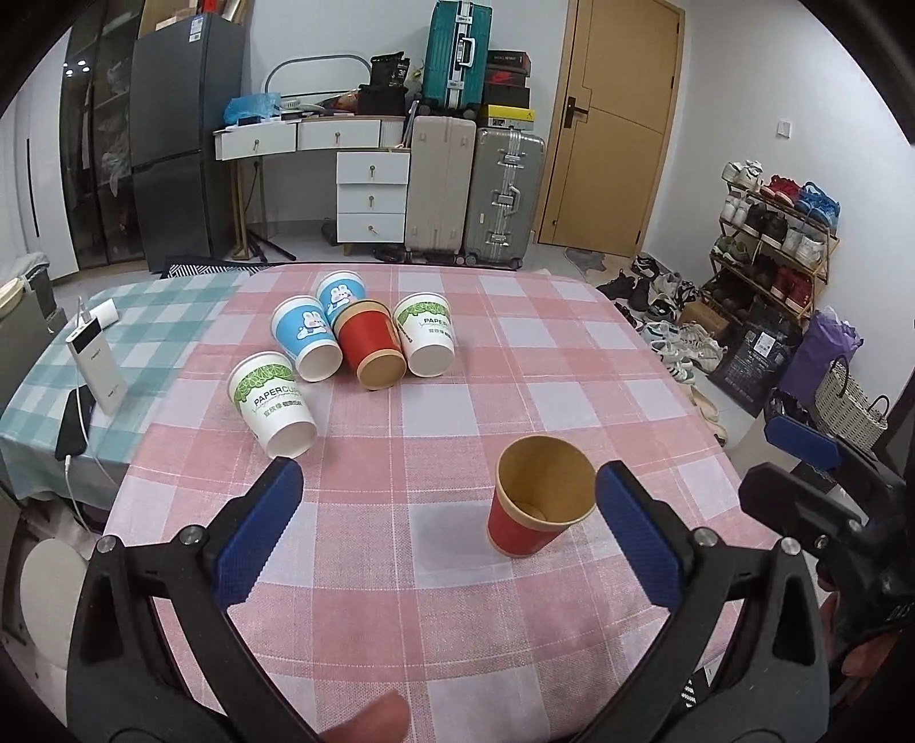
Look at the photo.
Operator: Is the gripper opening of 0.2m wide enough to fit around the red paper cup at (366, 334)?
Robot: yep
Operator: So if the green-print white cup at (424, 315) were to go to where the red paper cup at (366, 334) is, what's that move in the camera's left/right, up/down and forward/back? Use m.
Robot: left by 0.065m, then down by 0.025m, then back by 0.035m
